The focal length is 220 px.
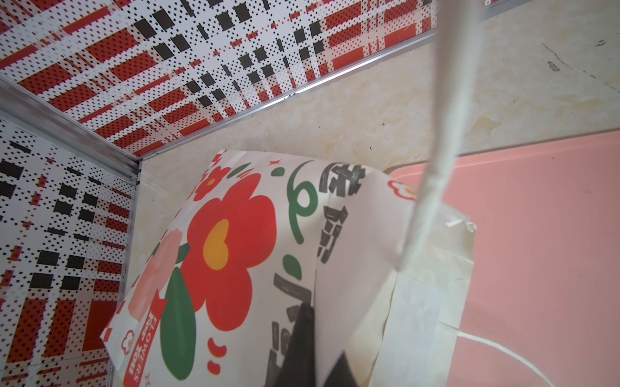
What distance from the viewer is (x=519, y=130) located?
0.30 metres

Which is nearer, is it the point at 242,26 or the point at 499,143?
the point at 499,143

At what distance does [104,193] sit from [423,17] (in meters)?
0.72

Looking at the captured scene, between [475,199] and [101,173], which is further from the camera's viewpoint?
[101,173]

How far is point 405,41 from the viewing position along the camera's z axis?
0.45 m

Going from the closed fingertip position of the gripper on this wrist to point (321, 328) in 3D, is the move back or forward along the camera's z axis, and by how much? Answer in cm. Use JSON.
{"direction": "back", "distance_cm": 1.7}

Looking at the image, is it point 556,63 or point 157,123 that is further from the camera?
point 157,123

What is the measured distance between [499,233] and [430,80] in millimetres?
253

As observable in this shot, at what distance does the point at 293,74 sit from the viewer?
456mm

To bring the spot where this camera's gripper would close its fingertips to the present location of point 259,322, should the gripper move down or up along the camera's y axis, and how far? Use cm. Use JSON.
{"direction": "down", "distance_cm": 1.8}

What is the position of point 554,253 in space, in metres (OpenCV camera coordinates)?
(0.261, 0.063, 0.234)

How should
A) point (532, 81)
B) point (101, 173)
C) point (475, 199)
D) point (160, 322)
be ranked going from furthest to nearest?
point (101, 173)
point (532, 81)
point (475, 199)
point (160, 322)

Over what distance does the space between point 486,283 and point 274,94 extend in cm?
47.0

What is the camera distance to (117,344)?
0.515 feet

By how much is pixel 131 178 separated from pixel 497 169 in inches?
26.43

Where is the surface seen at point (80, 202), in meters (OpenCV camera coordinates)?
(-0.414, 0.019, 0.382)

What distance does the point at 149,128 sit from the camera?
0.45 m

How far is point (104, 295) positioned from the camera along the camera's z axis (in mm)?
371

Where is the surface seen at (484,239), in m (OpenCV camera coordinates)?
(0.200, 0.053, 0.254)

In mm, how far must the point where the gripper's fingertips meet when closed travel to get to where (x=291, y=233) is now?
49

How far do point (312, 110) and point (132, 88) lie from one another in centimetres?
31.8

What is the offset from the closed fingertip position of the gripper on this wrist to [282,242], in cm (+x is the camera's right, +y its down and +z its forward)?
(-1.9, -2.2, 4.0)

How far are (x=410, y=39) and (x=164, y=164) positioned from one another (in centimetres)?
55.8

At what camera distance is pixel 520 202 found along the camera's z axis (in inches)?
10.29

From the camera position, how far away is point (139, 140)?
45.8cm

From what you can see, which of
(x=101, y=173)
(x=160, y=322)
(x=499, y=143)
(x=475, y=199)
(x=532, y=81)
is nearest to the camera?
(x=160, y=322)

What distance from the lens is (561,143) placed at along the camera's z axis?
0.28 meters
